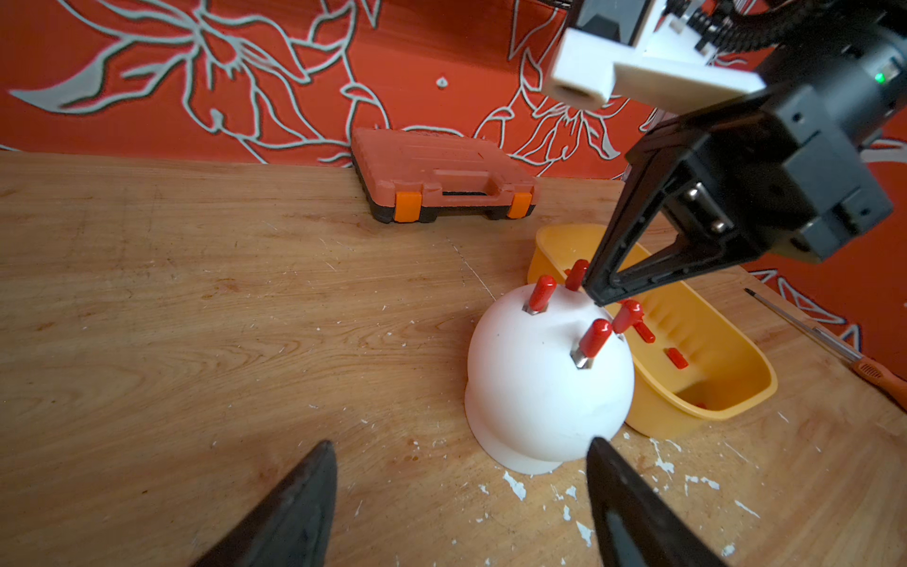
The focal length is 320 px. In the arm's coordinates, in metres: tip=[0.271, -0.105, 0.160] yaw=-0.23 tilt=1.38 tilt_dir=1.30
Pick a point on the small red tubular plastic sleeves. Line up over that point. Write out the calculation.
Small red tubular plastic sleeves: at (539, 294)
Going straight down, the gripper lands: below the picture
Gap right in the picture ≈ 0.056 m
Gap up in the picture ≈ 0.104 m
Picture right, in the arm's axes = (cos(yaw), sin(yaw)) = (cos(-0.23), sin(-0.23)) = (0.974, -0.228)
Picture up, in the arm's axes = (-sin(yaw), cos(yaw)) = (0.228, 0.974)
Move = gap right × picture right + gap up × picture up = 0.056 × (0.974, -0.228) + 0.104 × (0.228, 0.974) = (0.078, 0.089) m
New position = tip + move = (0.271, -0.105) + (0.078, 0.089) = (0.349, -0.016) m
Distance to move = √(0.078² + 0.089²) = 0.118 m
Lined up to begin with (within 0.02 m)? 0.118 ≥ 0.02, so no
